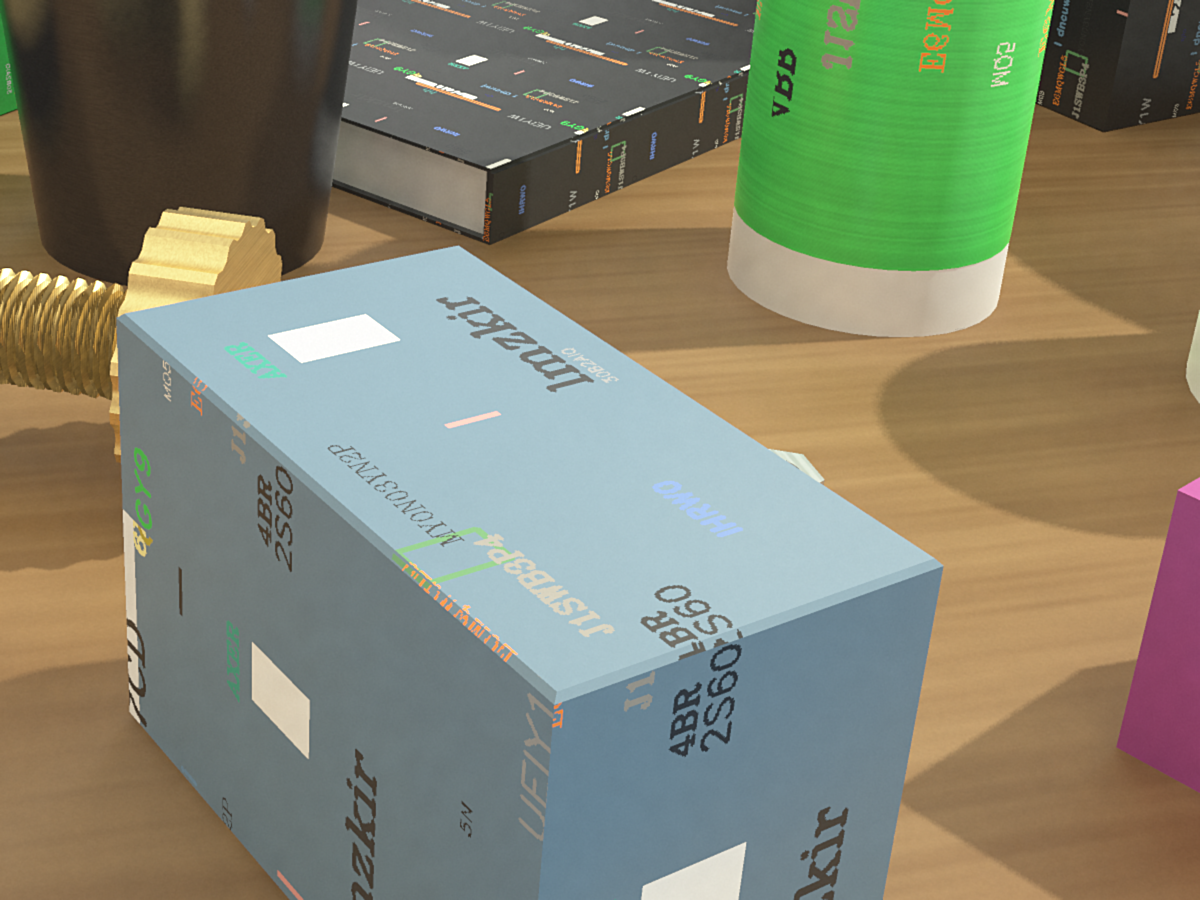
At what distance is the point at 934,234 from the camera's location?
0.43 meters

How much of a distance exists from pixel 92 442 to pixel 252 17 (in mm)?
90

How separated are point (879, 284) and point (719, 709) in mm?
225

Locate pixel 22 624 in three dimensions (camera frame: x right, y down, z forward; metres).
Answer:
(-0.088, 0.027, 0.319)

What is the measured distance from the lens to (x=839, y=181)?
42.3 centimetres

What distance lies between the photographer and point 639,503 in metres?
0.24

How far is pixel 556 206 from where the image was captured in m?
0.48

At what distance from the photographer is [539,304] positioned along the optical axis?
0.28 metres

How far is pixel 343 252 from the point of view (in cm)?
45.3

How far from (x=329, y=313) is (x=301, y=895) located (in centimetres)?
7.5

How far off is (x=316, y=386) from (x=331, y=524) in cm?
2.8

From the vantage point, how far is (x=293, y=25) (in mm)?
408

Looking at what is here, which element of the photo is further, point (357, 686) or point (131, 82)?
point (131, 82)

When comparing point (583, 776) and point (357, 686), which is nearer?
point (583, 776)

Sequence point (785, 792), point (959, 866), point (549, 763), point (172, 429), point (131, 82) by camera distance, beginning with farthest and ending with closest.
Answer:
point (131, 82), point (959, 866), point (172, 429), point (785, 792), point (549, 763)

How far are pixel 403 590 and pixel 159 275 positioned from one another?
125mm

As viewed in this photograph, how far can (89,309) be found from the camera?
0.35 meters

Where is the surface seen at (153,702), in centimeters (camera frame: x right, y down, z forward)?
(-6.2, 3.5, 29.2)

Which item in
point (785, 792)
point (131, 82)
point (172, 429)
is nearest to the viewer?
point (785, 792)

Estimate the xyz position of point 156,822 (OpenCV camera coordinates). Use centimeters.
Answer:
(-5.9, 5.0, 28.0)

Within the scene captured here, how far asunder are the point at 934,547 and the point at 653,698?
0.521 ft

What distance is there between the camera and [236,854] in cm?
27.6
